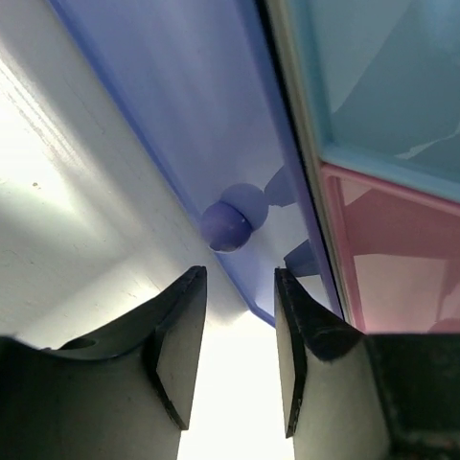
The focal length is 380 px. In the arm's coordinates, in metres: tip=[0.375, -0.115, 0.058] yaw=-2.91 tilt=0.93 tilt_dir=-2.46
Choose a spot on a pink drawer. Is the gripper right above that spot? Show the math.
Pink drawer: at (430, 264)
Spot straight below the gripper: (167, 238)
Offset right in the image ≈ 0.004 m
Offset up in the image ≈ 0.032 m (as if seen from straight overhead; perspective puts the point's pixel below the landing spot)
Image right, in the arm's axes = (cos(yaw), sin(yaw)) = (cos(-2.91), sin(-2.91)) = (-0.973, -0.230)
Image up, in the arm's axes = (-sin(yaw), cos(yaw)) = (0.230, -0.973)
Move = offset right · image right + offset up · image up = 0.004 · (-0.973, -0.230) + 0.032 · (0.230, -0.973) = (0.003, -0.032) m
New position = tip + move = (0.375, -0.115) + (0.003, -0.032) = (0.378, -0.147) m
Length of the move = √(0.003² + (-0.032)²) = 0.032 m
Lined up (within 0.02 m)? 0.032 ≥ 0.02, so no
